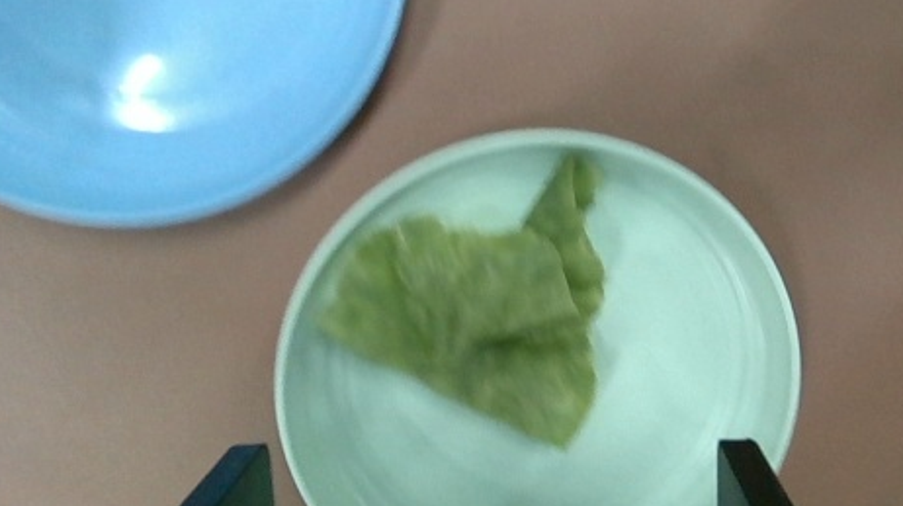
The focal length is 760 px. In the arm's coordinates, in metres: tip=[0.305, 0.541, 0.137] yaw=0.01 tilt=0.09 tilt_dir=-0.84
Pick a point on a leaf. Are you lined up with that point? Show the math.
Leaf: pixel (481, 331)
Spot straight below the gripper: (494, 276)
Error right in the image: about -0.005 m
Error up in the image: about -0.020 m
Image right, in the arm's axes = (cos(yaw), sin(yaw)) = (cos(0.01), sin(0.01)) = (1.000, 0.010)
Image up, in the arm's axes = (-sin(yaw), cos(yaw)) = (-0.010, 1.000)
Move = error right * image right + error up * image up = -0.005 * (1.000, 0.010) + (-0.020) * (-0.010, 1.000) = (-0.005, -0.020) m
Goal = tip + move = (0.305, 0.541) + (-0.005, -0.020) = (0.300, 0.521) m
Distance to move = sqrt((-0.005)^2 + (-0.020)^2) = 0.021 m
Lined up (within 0.02 m)? 0.021 >= 0.02, so no
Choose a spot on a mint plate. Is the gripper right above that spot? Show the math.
Mint plate: pixel (710, 358)
Spot straight below the gripper: (494, 276)
Error right in the image: about 0.086 m
Error up in the image: about -0.041 m
Image right, in the arm's axes = (cos(yaw), sin(yaw)) = (cos(0.01), sin(0.01)) = (1.000, 0.010)
Image up, in the arm's axes = (-sin(yaw), cos(yaw)) = (-0.010, 1.000)
Move = error right * image right + error up * image up = 0.086 * (1.000, 0.010) + (-0.041) * (-0.010, 1.000) = (0.086, -0.040) m
Goal = tip + move = (0.305, 0.541) + (0.086, -0.040) = (0.391, 0.501) m
Distance to move = sqrt(0.086^2 + (-0.040)^2) = 0.095 m
Lined up (within 0.02 m)? 0.095 >= 0.02, so no
